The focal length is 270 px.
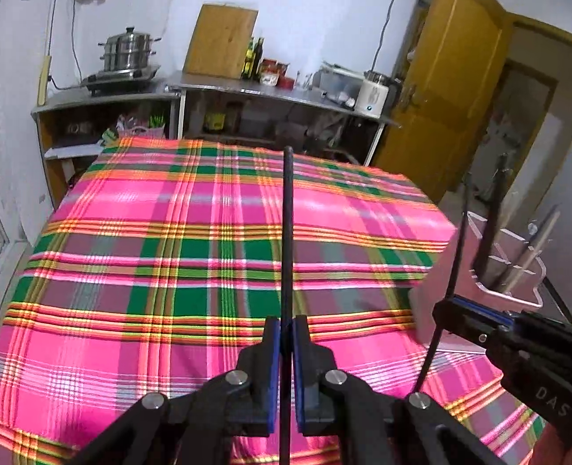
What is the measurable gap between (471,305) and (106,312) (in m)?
0.305

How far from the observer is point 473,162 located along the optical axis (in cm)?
288.8

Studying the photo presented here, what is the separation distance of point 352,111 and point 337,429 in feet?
4.441

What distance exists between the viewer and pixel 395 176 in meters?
0.681

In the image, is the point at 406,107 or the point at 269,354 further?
the point at 406,107

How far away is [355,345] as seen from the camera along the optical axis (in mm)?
259

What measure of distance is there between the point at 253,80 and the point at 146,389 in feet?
5.033

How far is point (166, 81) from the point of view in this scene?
40.32 inches

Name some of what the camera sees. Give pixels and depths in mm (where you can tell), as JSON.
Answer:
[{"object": "black chopstick", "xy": [288, 232]}, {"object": "plaid-covered desk", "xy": [155, 232], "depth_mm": 315}]

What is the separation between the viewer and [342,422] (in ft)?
0.200

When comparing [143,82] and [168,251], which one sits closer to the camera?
[168,251]

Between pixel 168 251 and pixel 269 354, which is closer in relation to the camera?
pixel 269 354

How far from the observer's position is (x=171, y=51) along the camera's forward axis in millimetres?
1168

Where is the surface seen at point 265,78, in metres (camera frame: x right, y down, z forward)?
(-0.110, -0.841, 1.308)

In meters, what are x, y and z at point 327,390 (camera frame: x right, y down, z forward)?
(0.013, 0.047, 0.071)

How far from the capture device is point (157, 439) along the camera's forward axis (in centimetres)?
4.8

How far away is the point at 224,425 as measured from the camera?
0.185 feet

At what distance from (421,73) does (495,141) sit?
2621mm
